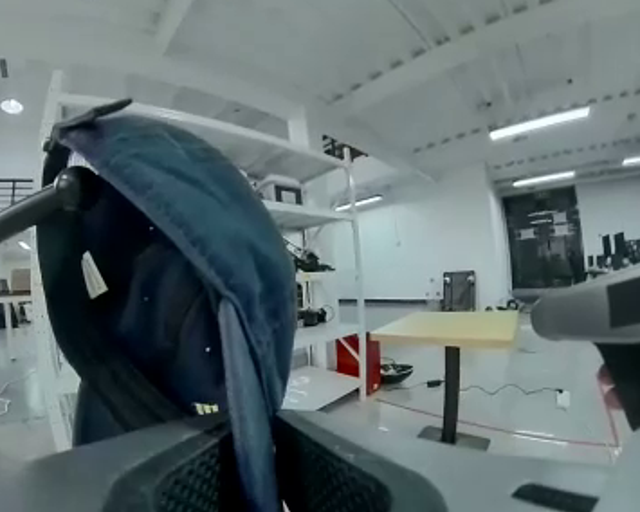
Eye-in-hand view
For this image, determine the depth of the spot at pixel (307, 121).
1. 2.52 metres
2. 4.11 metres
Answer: 1
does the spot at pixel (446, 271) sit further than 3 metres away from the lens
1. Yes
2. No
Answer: 1
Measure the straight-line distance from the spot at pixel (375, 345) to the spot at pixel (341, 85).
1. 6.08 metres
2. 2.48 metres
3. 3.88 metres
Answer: 2
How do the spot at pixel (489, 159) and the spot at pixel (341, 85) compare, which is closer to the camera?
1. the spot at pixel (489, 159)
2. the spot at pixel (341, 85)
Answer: 2
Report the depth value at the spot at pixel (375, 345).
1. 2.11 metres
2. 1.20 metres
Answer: 1
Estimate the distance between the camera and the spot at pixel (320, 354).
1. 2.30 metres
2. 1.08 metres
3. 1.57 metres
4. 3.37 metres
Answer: 1
